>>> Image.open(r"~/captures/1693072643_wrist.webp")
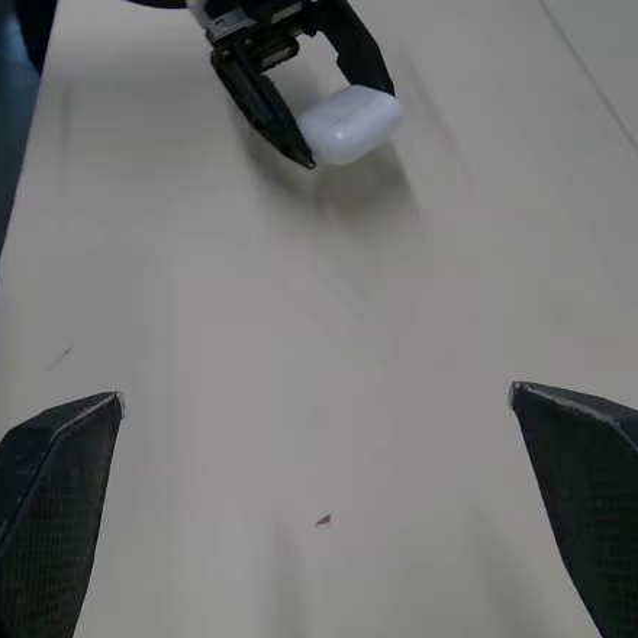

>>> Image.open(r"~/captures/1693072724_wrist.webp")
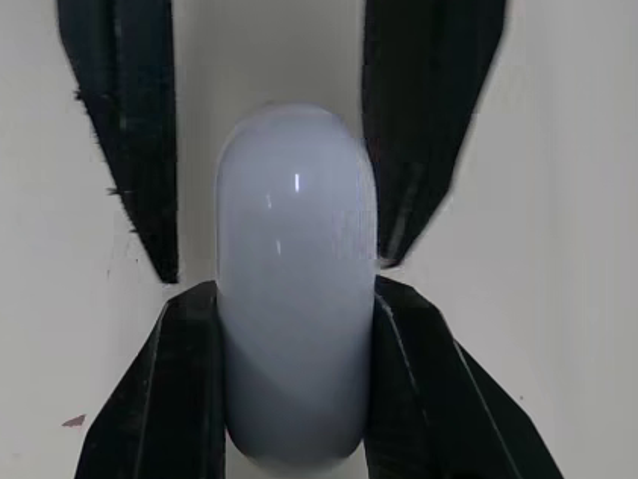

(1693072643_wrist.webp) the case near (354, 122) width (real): 5.1 cm.
